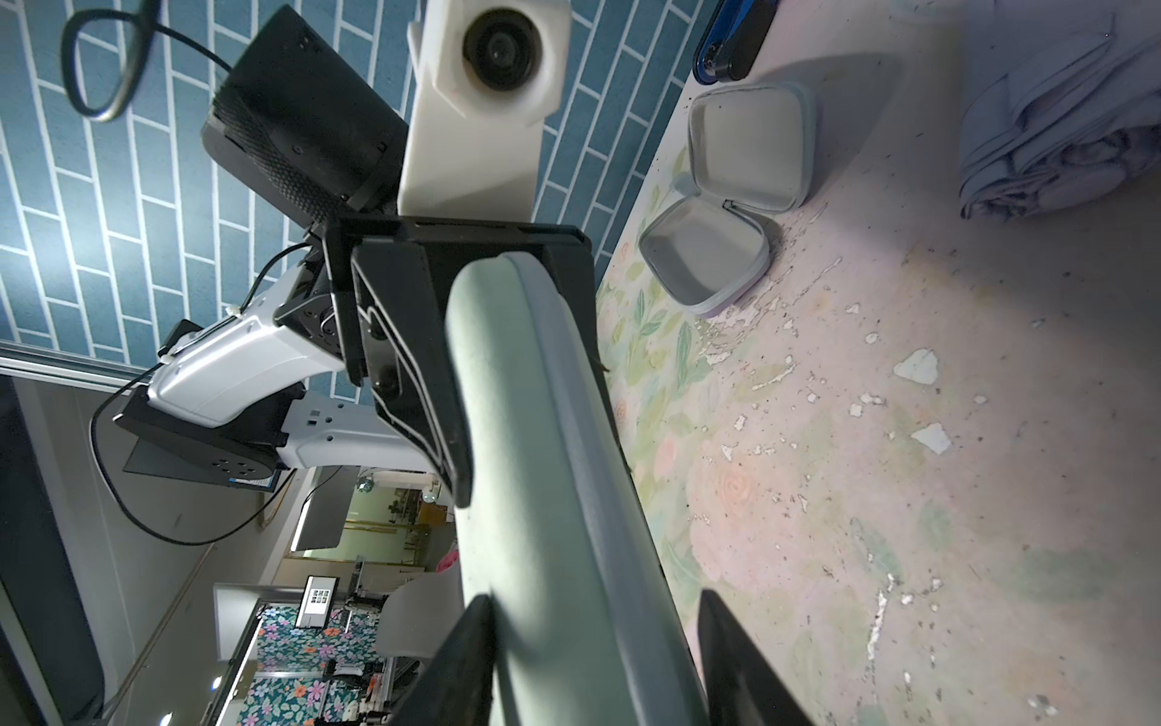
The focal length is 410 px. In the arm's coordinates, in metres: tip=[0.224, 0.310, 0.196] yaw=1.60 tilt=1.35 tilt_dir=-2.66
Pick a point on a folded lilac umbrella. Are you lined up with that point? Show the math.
Folded lilac umbrella: at (1057, 138)
Spot straight below the gripper: (1003, 641)
Offset right in the picture ≈ 0.104 m
Offset up in the picture ≈ 0.147 m
Picture right, in the arm's axes = (cos(yaw), sin(yaw)) = (cos(1.60), sin(1.60)) = (-0.029, 1.000)
Picture up, in the arm's axes = (-sin(yaw), cos(yaw)) = (-1.000, -0.029)
Move = offset right × picture right + offset up × picture up = 0.104 × (-0.029, 1.000) + 0.147 × (-1.000, -0.029) = (-0.150, 0.100) m
Target = tip + move = (0.224, 0.310) + (-0.150, 0.100) = (0.074, 0.410) m
Length of the move = √((-0.150)² + 0.100²) = 0.180 m
Lined up (within 0.02 m)? 0.180 ≥ 0.02, so no
